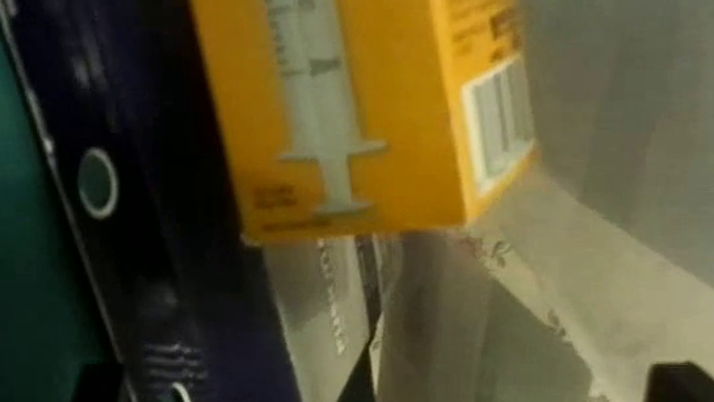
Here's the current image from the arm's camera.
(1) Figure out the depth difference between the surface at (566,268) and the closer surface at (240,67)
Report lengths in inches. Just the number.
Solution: 2.3
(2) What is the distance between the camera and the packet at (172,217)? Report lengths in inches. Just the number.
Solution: 7.1
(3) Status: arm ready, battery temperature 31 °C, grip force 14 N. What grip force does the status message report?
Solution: The reported grip force is 14 N.
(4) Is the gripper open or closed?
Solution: The gripper looks open, with its dark tips apart at the bottom edge.
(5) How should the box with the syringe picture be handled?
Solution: Grip it gently by its sides so the cardboard isn't crushed.
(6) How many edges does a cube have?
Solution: Twelve edges
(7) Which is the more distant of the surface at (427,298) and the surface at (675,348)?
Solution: surface at (427,298)
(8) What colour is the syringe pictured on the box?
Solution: White or pale grey
